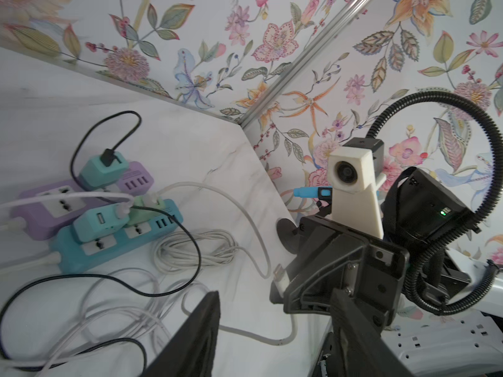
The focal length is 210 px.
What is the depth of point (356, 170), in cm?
15.8
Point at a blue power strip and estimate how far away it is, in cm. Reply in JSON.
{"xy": [85, 255], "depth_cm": 24.7}
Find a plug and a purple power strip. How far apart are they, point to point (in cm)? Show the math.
Plug: pixel (100, 221), depth ≈ 23.8 cm
Purple power strip: pixel (48, 216), depth ≈ 24.0 cm
Difference across the image ≈ 6.2 cm
Depth difference = 24.0 − 23.8 = 0.2 cm
Total distance = √(difference across the image² + depth difference²) = √(6.2² + 0.2²) = 6.2 cm
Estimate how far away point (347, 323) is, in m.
0.076
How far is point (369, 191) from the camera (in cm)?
16.9
